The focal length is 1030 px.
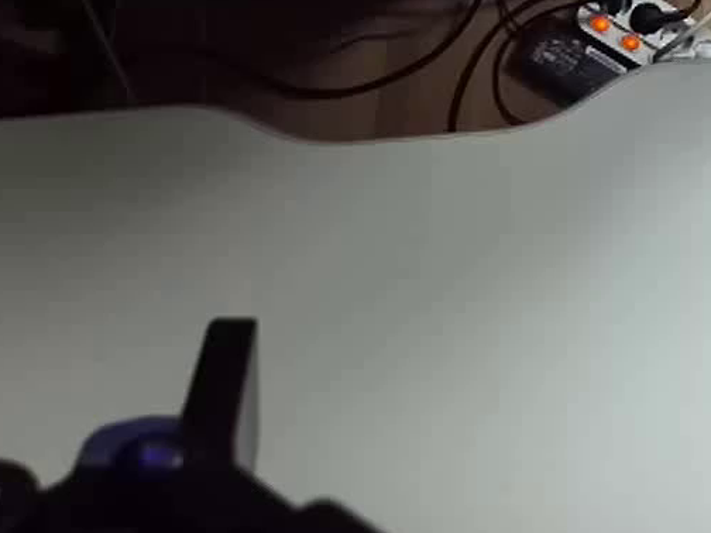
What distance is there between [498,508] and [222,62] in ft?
2.84

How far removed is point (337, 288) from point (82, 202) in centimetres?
16.0

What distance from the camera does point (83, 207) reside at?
2.013ft

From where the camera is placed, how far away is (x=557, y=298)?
0.59 meters

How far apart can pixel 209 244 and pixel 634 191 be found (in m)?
0.25

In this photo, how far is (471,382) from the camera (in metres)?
0.61

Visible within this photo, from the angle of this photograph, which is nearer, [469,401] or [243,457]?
[243,457]

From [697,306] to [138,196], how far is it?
32.9 centimetres

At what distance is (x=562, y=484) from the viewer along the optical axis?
24.16 inches

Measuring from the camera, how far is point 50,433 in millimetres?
640

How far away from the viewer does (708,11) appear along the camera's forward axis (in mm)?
1264

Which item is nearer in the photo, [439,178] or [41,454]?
[439,178]

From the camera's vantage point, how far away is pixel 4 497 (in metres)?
0.11

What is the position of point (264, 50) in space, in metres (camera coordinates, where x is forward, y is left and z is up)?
(1.329, 0.118, 0.280)

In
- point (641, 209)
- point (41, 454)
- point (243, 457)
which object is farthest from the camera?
point (41, 454)

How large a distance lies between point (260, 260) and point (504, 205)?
5.72 inches

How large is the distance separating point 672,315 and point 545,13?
756 millimetres

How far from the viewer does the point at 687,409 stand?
59.9 cm

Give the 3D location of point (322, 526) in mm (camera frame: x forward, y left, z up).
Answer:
(96, 3, -24)

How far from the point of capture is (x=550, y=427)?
608mm

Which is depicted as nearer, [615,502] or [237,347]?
[237,347]

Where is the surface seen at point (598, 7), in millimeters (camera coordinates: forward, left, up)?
(1231, -289, 309)

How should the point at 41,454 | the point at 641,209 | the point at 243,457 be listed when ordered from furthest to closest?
the point at 41,454 → the point at 641,209 → the point at 243,457
